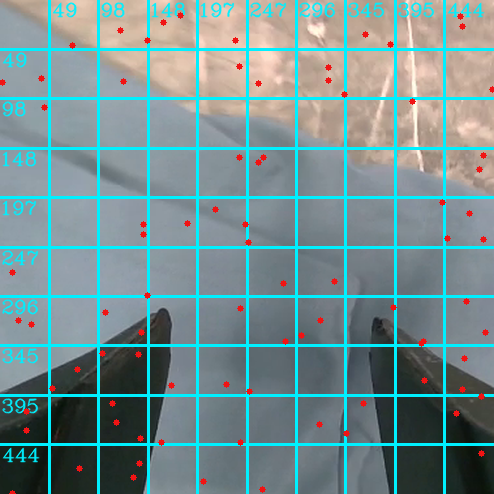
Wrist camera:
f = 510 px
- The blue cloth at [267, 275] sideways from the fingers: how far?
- left by 5 mm
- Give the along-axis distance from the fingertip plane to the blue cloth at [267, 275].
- around 60 mm
